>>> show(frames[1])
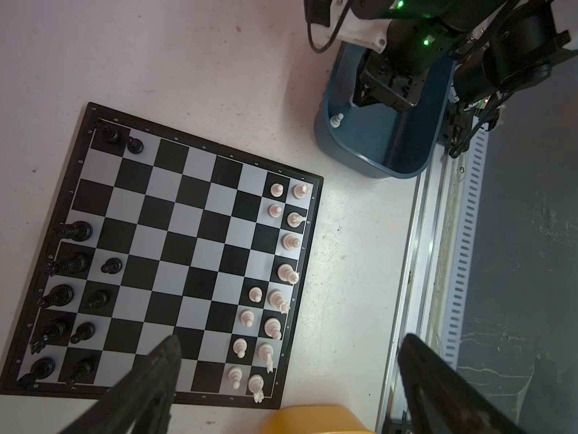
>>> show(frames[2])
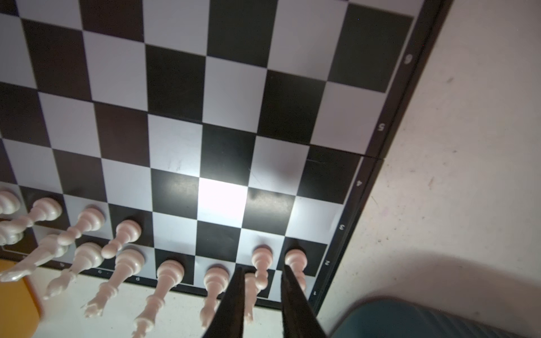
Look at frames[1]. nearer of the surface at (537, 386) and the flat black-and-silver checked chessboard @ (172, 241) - the flat black-and-silver checked chessboard @ (172, 241)
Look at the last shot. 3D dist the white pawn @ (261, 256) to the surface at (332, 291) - 9.0 centimeters
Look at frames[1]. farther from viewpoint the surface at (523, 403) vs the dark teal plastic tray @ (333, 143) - the surface at (523, 403)
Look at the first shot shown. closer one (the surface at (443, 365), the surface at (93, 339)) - the surface at (443, 365)
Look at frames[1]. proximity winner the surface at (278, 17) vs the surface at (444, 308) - the surface at (278, 17)
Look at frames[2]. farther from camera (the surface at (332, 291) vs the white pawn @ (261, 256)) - the surface at (332, 291)
